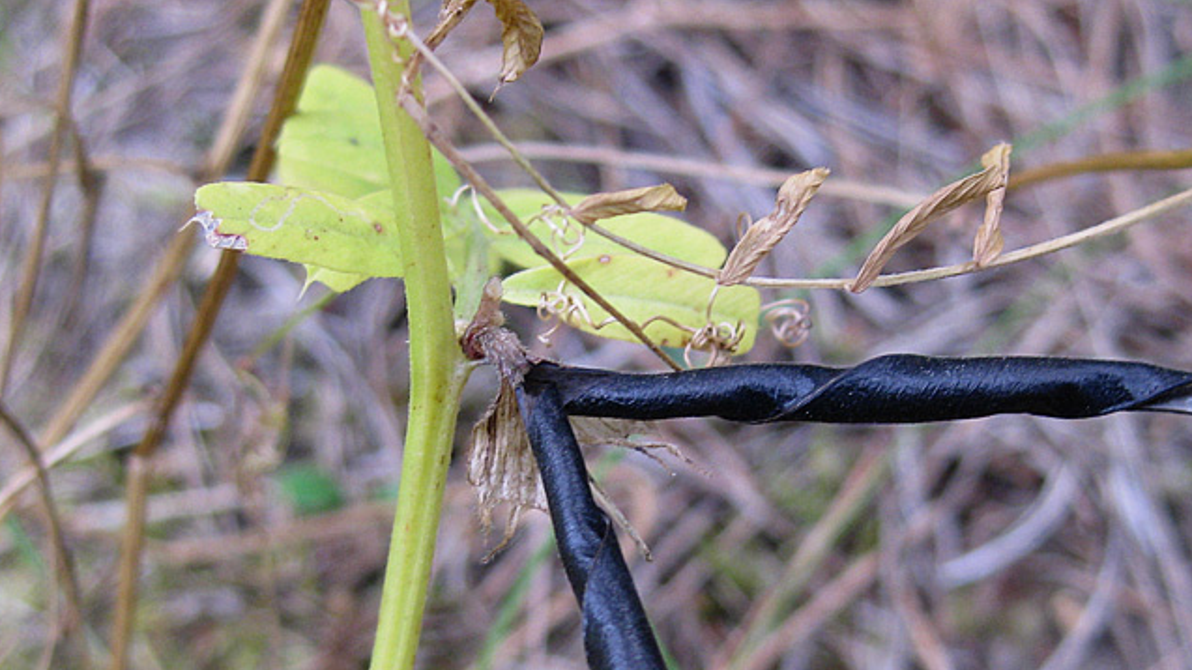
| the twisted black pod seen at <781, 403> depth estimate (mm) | 84 |
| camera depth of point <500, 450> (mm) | 93 |
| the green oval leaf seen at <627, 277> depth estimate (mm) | 104 |
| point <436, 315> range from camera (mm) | 93 |
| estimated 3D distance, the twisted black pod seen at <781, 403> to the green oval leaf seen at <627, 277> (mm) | 24 |
